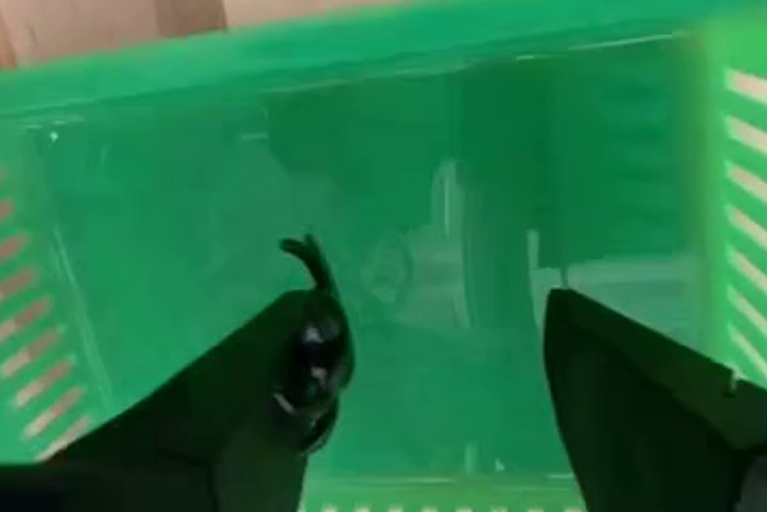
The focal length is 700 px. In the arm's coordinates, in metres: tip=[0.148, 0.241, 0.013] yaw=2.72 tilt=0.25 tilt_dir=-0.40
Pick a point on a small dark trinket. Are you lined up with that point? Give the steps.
Small dark trinket: at (310, 348)
Where the gripper would land: (458, 264)
Gap right in the picture ≈ -0.014 m
Gap up in the picture ≈ 0.005 m (measured parallel to the ground, though from here the point appears below the landing spot)
Picture right, in the arm's axes = (cos(yaw), sin(yaw)) = (cos(2.72), sin(2.72)) = (-0.912, 0.409)
Picture up, in the arm's axes = (-sin(yaw), cos(yaw)) = (-0.409, -0.912)
Move = gap right × picture right + gap up × picture up = -0.014 × (-0.912, 0.409) + 0.005 × (-0.409, -0.912) = (0.011, -0.010) m
Goal = tip + move = (0.148, 0.241) + (0.011, -0.010) = (0.159, 0.231) m
Distance to move = √(0.011² + (-0.010)²) = 0.015 m
Lined up (within 0.02 m)? 0.015 < 0.02, so yes
